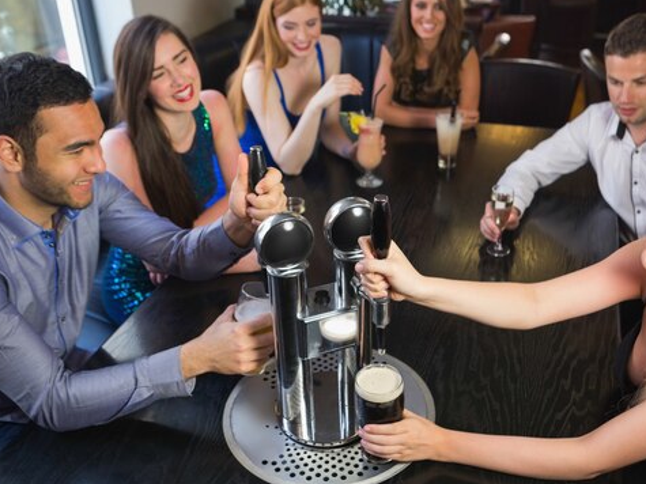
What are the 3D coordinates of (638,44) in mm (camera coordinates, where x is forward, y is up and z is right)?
(2010, 599, 954)

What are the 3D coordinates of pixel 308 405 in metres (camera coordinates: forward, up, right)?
(1.16, -0.28, -0.03)

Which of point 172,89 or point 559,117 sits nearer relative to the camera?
point 172,89

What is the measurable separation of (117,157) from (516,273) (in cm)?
117

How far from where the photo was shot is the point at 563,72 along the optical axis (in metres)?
2.89

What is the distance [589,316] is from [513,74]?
1.83 metres

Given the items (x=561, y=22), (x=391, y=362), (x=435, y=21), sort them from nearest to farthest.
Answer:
(x=391, y=362)
(x=435, y=21)
(x=561, y=22)

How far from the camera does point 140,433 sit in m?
1.18

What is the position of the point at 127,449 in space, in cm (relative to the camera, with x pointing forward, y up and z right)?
(114, -34, -32)

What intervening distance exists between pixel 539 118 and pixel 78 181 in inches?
87.2

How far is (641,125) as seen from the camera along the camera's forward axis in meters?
2.12

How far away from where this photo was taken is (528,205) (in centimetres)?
195

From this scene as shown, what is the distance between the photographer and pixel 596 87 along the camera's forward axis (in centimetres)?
295

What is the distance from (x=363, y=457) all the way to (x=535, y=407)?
34cm

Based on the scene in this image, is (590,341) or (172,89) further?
(172,89)

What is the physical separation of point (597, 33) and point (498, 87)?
4.19m

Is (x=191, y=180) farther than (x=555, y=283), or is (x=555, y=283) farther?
(x=191, y=180)

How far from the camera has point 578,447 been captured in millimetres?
1055

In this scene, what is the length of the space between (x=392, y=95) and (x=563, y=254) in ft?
4.76

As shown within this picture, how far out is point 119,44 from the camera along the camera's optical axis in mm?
2042

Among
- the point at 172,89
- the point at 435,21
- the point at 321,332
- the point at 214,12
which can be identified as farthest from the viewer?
the point at 214,12

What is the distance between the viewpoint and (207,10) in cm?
421

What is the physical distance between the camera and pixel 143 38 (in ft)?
6.56
